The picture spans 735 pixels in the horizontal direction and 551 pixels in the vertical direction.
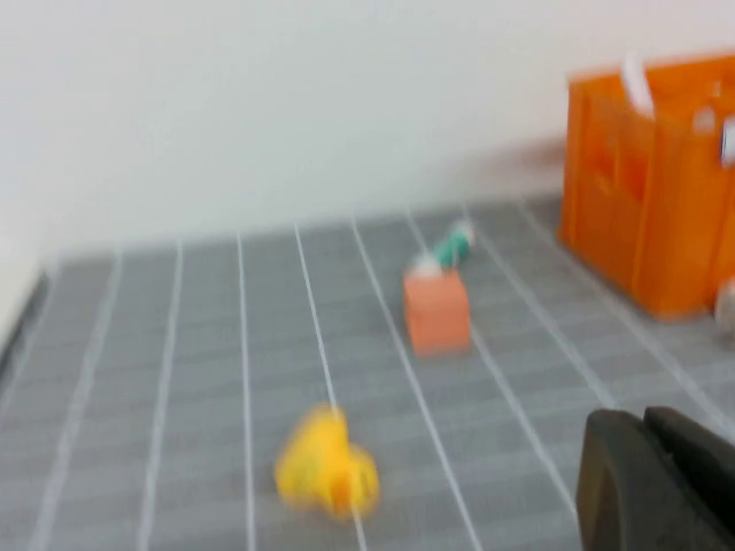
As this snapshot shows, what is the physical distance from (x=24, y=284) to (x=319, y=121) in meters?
0.286

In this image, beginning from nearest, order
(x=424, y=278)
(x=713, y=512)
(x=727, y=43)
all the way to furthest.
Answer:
(x=713, y=512)
(x=424, y=278)
(x=727, y=43)

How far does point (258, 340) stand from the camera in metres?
0.484

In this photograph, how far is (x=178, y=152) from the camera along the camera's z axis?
58.6cm

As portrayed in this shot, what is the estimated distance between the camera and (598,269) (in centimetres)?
51.6

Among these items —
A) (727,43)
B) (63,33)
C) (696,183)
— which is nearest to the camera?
(696,183)

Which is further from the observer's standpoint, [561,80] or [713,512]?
[561,80]

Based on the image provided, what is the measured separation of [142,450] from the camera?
393mm

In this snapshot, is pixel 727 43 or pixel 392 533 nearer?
pixel 392 533

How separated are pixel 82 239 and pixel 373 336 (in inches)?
11.91

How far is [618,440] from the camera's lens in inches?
3.84

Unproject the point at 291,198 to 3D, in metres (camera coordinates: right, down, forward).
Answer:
(-0.066, -0.079, 0.623)

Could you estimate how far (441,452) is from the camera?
1.222 feet

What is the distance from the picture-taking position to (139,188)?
59.9 centimetres

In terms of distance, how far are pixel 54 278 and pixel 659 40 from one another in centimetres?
54.7

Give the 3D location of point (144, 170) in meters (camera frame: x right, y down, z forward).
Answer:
(-0.186, -0.098, 0.591)

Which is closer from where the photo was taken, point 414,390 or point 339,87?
point 414,390

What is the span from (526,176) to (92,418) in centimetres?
42.4

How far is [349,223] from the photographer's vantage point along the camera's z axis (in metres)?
0.637

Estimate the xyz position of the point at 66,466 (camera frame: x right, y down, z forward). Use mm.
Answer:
(-165, 101, 388)

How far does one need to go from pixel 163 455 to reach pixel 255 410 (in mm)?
57

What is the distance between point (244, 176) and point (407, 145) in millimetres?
145

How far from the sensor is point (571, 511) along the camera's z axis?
0.333 m
